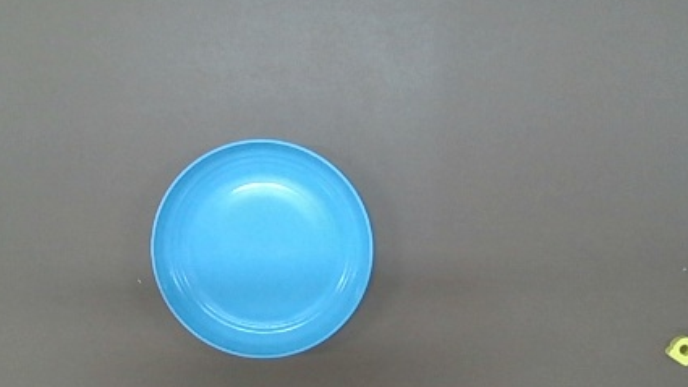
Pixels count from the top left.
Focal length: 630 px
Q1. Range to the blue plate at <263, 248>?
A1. 575 mm

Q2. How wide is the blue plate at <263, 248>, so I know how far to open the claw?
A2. 197 mm

